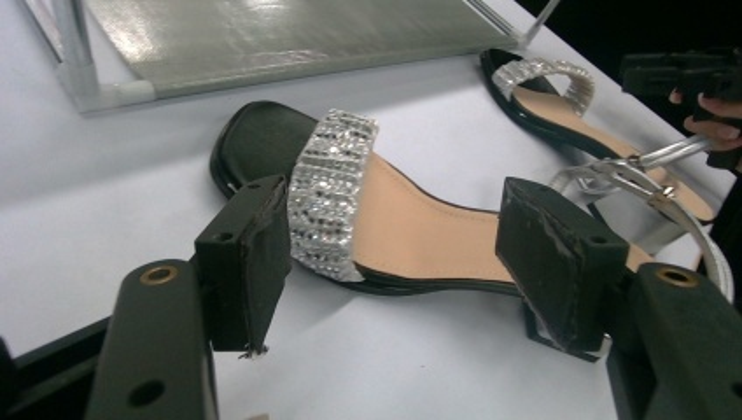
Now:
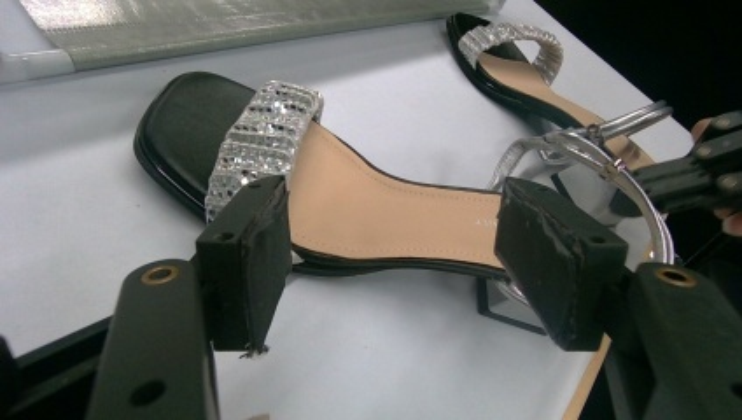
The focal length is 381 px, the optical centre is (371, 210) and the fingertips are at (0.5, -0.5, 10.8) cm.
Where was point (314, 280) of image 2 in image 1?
[374, 299]
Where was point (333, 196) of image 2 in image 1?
[391, 219]
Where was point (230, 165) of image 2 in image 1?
[303, 186]
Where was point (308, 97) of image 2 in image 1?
[368, 124]
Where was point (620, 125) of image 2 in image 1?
[659, 156]
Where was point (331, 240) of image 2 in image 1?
[390, 260]
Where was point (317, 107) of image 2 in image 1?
[375, 134]
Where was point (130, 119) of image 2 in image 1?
[205, 143]
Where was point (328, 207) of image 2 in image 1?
[387, 229]
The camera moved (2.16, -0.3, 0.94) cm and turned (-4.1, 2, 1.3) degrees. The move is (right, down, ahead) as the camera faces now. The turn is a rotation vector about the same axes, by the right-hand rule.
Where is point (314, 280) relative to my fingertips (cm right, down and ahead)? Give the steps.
In image 1: (374, 299)
Lens distortion: small
With the camera's turn undone = (374, 299) rotated by (4.1, -2, -1.3) degrees = (362, 271)
Parallax in x = 362 − 314 = 48 px
Pixels from centre = 362 − 371 = -9 px
Depth = (focal length × move right − pixels from centre × move ahead) / parallax = (381 × 2.16 − (-9) × 0.94) / 48 = (822.96 − (-8.46)) / 48 = 831.42 / 48 = 17.3 cm
Right of the camera = (x − centre x) × depth / focal length = (314 − 371) × 17.3 / 381 = -2.6 cm
Down from the camera = (y − centre y) × depth / focal length = (280 − 210) × 17.3 / 381 = 3.2 cm
Offset = (right, down, depth) − fingertips = (-2.6, 3.2, 17.3) − (0.5, -0.5, 10.8) = (-3.1, 3.7, 6.5) cm
Would the fingertips close on that exact spot? no
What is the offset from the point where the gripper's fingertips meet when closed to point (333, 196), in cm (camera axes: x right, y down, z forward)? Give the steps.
In image 1: (391, 219)
Lens distortion: small
With the camera's turn undone = (391, 219) rotated by (4.1, -2, -1.3) degrees = (378, 191)
Parallax in x = 378 − 333 = 45 px
Pixels from centre = 378 − 371 = 7 px
Depth = (focal length × move right − pixels from centre × move ahead) / parallax = (381 × 2.16 − 7 × 0.94) / 45 = (822.96 − 6.58) / 45 = 816.38 / 45 = 18.1 cm
Right of the camera = (x − centre x) × depth / focal length = (333 − 371) × 18.1 / 381 = -1.8 cm
Down from the camera = (y − centre y) × depth / focal length = (196 − 210) × 18.1 / 381 = -0.7 cm
Offset = (right, down, depth) − fingertips = (-1.8, -0.7, 18.1) − (0.5, -0.5, 10.8) = (-2.3, -0.2, 7.3) cm
Would the fingertips close on that exact spot? no
